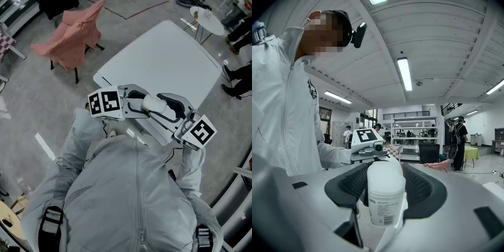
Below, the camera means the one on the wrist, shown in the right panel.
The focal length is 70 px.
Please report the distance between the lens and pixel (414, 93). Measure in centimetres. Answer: 300.8 cm
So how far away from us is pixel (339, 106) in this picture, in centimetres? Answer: 479.0 cm
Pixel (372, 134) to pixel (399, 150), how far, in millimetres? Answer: 2530 mm
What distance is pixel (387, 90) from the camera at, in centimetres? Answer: 300.4 cm
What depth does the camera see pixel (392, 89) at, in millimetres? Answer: 2931 mm
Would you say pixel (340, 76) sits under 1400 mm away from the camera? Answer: No
